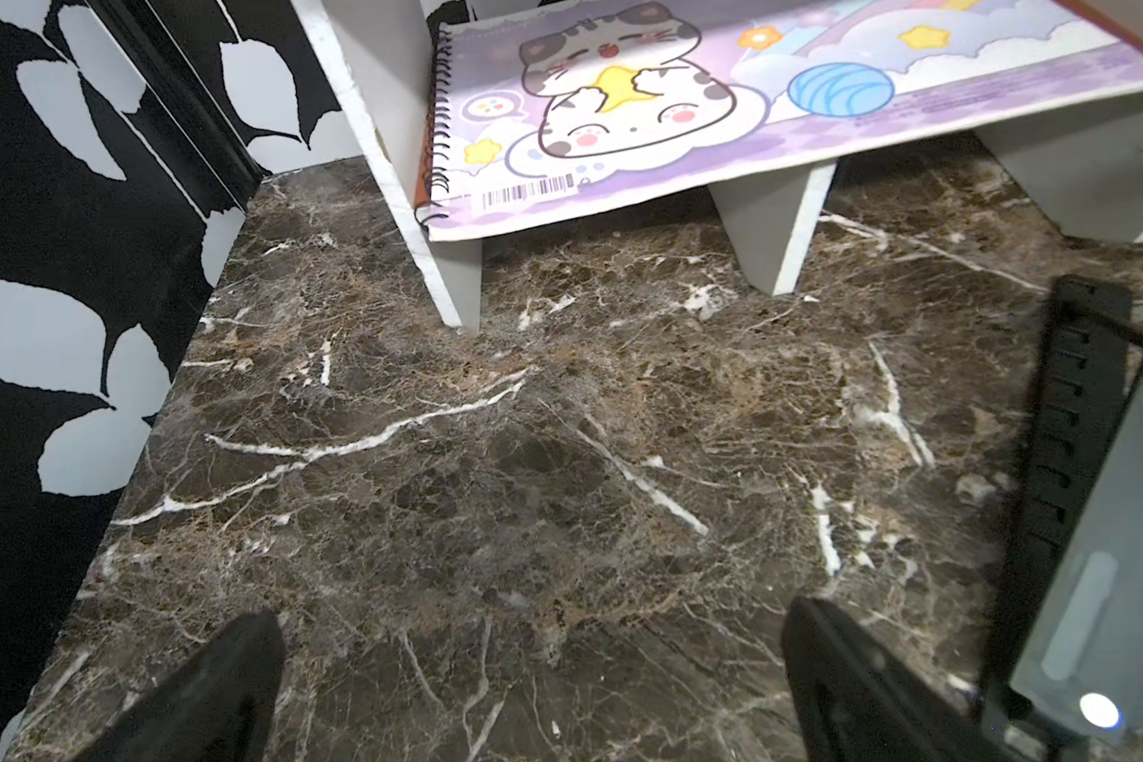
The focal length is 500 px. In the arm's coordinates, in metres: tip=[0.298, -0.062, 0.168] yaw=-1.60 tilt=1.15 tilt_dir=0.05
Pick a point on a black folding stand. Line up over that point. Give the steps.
Black folding stand: pixel (1079, 459)
Where the gripper would land: (585, 713)
Gap right in the image ≈ 0.228 m
Gap up in the image ≈ 0.081 m
Image right, in the arm's axes = (cos(yaw), sin(yaw)) = (cos(-1.60), sin(-1.60)) = (-0.029, -1.000)
Image up, in the arm's axes = (-sin(yaw), cos(yaw)) = (1.000, -0.029)
Move = gap right × image right + gap up × image up = 0.228 × (-0.029, -1.000) + 0.081 × (1.000, -0.029) = (0.074, -0.230) m
New position = tip + move = (0.298, -0.062) + (0.074, -0.230) = (0.372, -0.292) m
Length of the move = √(0.074² + (-0.230)²) = 0.242 m
Lined up already (within 0.02 m)? 0.242 ≥ 0.02, so no
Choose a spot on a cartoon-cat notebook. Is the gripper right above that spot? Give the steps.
Cartoon-cat notebook: pixel (741, 97)
Where the gripper would land: (585, 713)
Gap right in the image ≈ 0.098 m
Gap up in the image ≈ 0.199 m
Image right, in the arm's axes = (cos(yaw), sin(yaw)) = (cos(-1.60), sin(-1.60)) = (-0.029, -1.000)
Image up, in the arm's axes = (-sin(yaw), cos(yaw)) = (1.000, -0.029)
Move = gap right × image right + gap up × image up = 0.098 × (-0.029, -1.000) + 0.199 × (1.000, -0.029) = (0.196, -0.104) m
New position = tip + move = (0.298, -0.062) + (0.196, -0.104) = (0.494, -0.166) m
Length of the move = √(0.196² + (-0.104)²) = 0.222 m
Lined up (within 0.02 m)? 0.222 ≥ 0.02, so no
